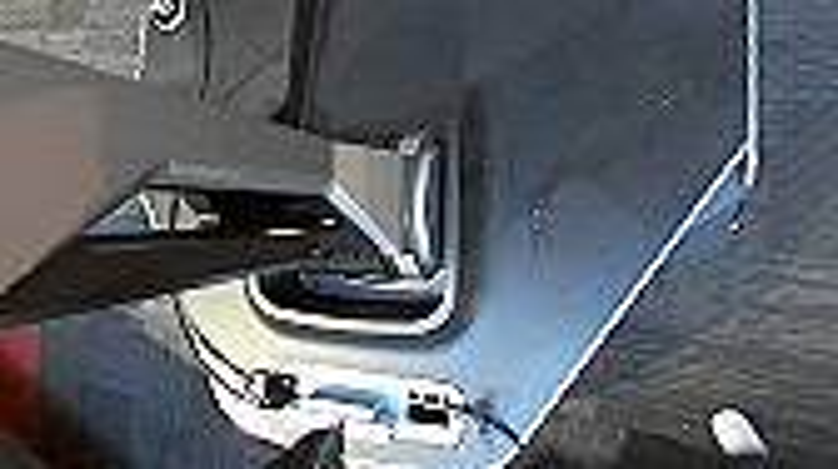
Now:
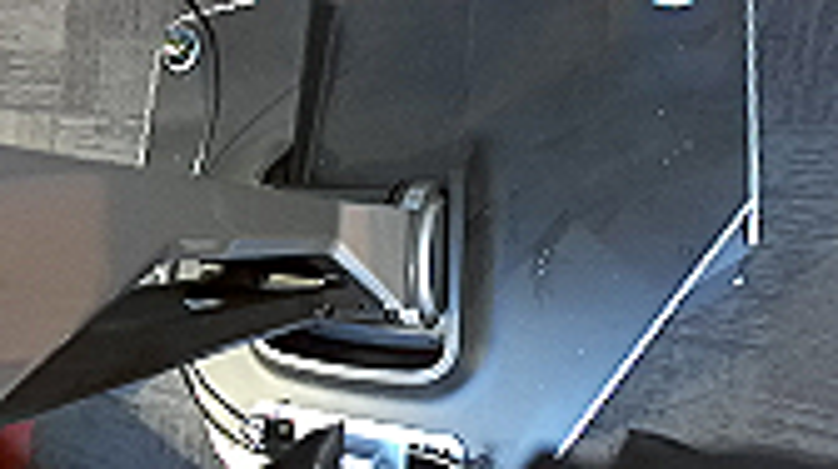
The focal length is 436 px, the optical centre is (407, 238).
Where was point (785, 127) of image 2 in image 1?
[788, 75]
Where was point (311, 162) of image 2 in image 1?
[306, 117]
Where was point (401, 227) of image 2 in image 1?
[396, 172]
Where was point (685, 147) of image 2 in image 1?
[684, 88]
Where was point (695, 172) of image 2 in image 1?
[693, 114]
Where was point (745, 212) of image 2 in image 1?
[743, 150]
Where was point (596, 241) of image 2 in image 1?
[592, 188]
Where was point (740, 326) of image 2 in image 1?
[736, 274]
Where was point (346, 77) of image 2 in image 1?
[338, 31]
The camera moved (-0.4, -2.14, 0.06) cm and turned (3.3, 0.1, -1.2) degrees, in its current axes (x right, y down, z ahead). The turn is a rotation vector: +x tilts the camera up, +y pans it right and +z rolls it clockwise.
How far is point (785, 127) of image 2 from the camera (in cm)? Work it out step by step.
Match in image 1: (788, 75)
Lens distortion: small
Without the rotation = (788, 75) rotated by (-3.3, -0.1, 1.2) degrees = (782, 111)
Parallax in y = 111 - 127 = -16 px
Pixels from centre = 111 - 238 = -127 px
Depth = (focal length · move down - pixels from centre · move ahead) / parallax = (436 · (-2.14) - (-127) · 0.06) / (-16) = (-933.04 - (-7.62)) / (-16) = -925.42 / (-16) = 57.8 cm
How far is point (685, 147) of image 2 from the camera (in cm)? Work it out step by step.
Match in image 1: (684, 88)
Lens distortion: small
Without the rotation = (684, 88) rotated by (-3.3, -0.1, 1.2) degrees = (681, 121)
Parallax in y = 121 - 147 = -26 px
Pixels from centre = 121 - 238 = -117 px
Depth = (focal length · move down - pixels from centre · move ahead) / parallax = (436 · (-2.14) - (-117) · 0.06) / (-26) = (-933.04 - (-7.02)) / (-26) = -926.02 / (-26) = 35.6 cm
